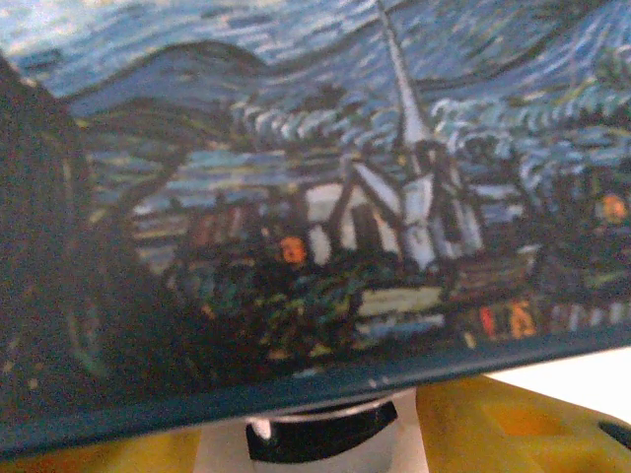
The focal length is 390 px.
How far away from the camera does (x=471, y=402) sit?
0.233 ft

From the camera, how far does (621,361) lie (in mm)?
117

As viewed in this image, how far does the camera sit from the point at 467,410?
0.069 meters

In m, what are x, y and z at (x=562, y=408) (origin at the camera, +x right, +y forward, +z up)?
(0.046, 0.069, -0.030)

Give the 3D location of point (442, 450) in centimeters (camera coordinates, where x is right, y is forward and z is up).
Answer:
(2.7, 7.8, -4.3)

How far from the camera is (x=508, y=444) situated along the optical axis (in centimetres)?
5.8

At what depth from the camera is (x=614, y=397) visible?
11.4 centimetres

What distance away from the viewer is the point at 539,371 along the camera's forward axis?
11.4 centimetres

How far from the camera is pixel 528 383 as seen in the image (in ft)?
0.371

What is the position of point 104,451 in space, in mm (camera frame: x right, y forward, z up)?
(-30, 56, -31)

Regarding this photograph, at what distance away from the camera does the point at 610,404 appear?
113 millimetres

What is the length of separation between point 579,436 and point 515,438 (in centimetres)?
1.1

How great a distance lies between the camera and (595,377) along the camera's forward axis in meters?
0.115
